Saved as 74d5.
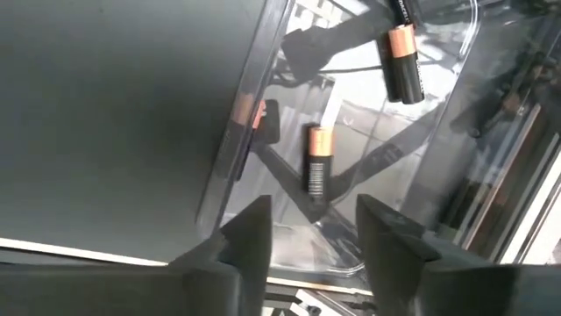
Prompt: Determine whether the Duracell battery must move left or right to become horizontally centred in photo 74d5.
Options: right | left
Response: left

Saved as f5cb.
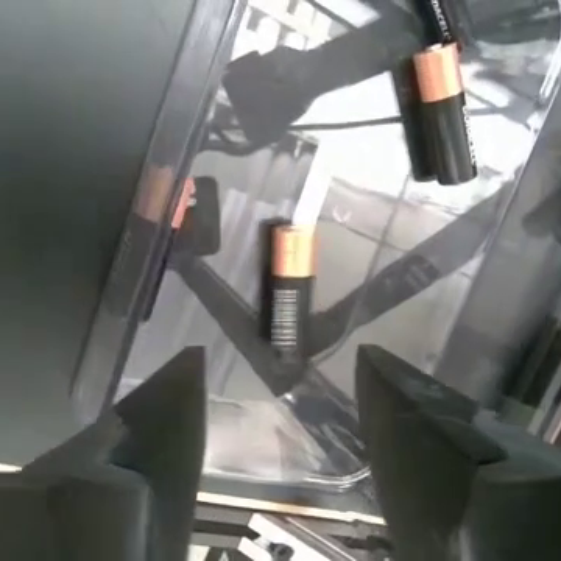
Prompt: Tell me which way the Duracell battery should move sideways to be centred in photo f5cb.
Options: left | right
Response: left

